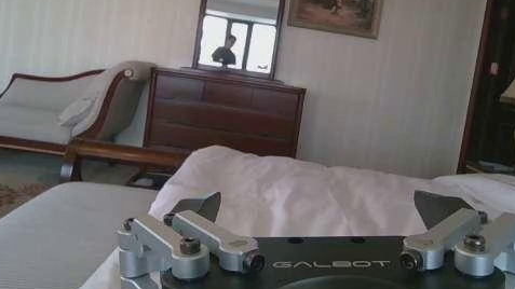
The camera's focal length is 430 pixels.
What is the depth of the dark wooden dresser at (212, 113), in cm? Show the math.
Actual size ~ 113.9 cm
Edges: (148, 106), (300, 124)
Size in pixels = sqrt((300 - 148)**2 + (124 - 106)**2) = 153 px
Distance = focal length * actual size / size in pixels = 430 * 113.9 / 153 = 320.1 cm
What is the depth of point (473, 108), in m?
3.81
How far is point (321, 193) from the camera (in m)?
1.28
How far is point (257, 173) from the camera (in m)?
1.45
